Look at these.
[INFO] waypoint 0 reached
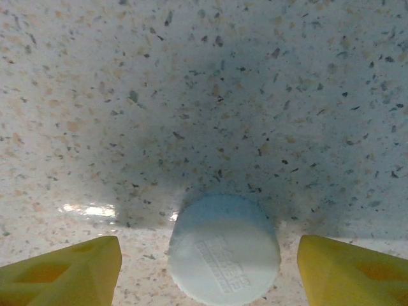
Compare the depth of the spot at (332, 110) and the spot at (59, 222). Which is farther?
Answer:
The spot at (59, 222).
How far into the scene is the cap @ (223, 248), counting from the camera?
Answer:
86 millimeters.
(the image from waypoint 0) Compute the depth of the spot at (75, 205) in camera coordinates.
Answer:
104 millimeters.
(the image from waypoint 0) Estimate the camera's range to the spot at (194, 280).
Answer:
90 millimeters.
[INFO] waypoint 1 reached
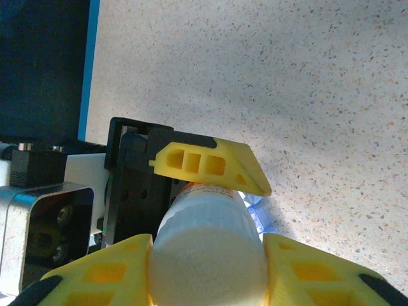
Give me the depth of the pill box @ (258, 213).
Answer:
289 millimeters.
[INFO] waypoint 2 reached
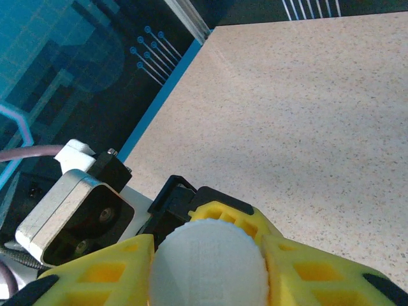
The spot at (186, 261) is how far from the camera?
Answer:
75 millimeters.
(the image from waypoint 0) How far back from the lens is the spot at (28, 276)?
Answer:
67 millimeters.
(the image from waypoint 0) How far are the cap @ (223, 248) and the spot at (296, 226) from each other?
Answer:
33 millimeters.
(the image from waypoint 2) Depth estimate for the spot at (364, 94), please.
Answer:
381 millimeters.
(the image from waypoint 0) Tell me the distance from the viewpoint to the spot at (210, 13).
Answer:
79 millimeters.
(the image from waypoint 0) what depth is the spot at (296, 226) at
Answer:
99 millimeters.
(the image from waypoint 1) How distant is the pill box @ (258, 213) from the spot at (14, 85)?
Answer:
613 millimeters.
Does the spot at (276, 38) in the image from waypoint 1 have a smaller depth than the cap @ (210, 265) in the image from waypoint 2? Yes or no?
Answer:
No.
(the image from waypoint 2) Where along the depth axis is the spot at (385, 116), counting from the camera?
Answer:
348 millimeters.
